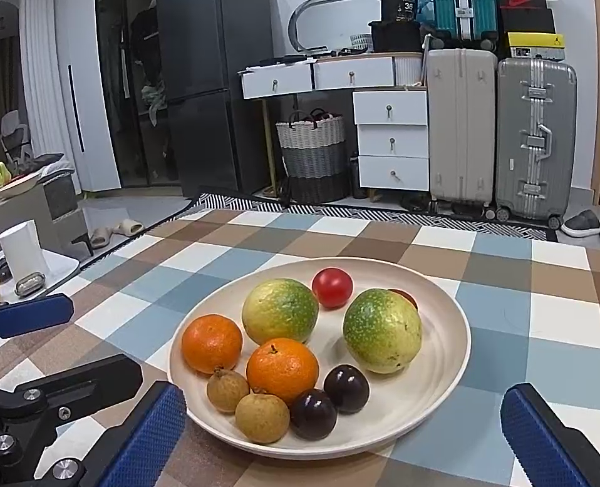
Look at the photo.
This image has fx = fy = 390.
pixel 481,65 camera range (feet) = 4.7
pixel 76,301 distance from pixel 481,65 (feet) = 5.6
pixel 80,244 camera range (feet) = 5.8
camera-to-pixel 342,188 distance (feet) = 7.0
camera depth of pixel 414,312 (feet) = 0.7
nearest to cam (pixel 67,451|pixel 102,181) = pixel 67,451
pixel 76,301 z distance from camera (feet) = 1.3
